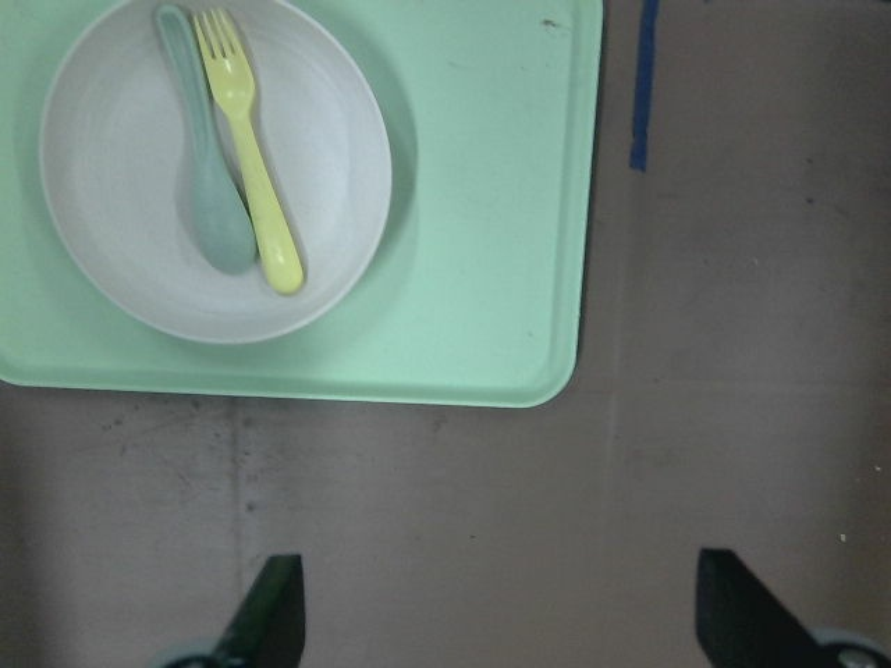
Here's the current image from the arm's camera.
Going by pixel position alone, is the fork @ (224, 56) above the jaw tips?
Yes.
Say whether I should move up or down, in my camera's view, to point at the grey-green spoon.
Up.
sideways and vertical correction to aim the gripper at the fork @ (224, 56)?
Left by 13.9 centimeters; up by 19.6 centimeters.
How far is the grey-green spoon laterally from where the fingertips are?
Left by 14.7 centimeters.
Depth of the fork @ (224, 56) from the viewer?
36.3 centimeters.
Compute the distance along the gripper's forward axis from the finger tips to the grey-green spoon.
23.6 centimeters.
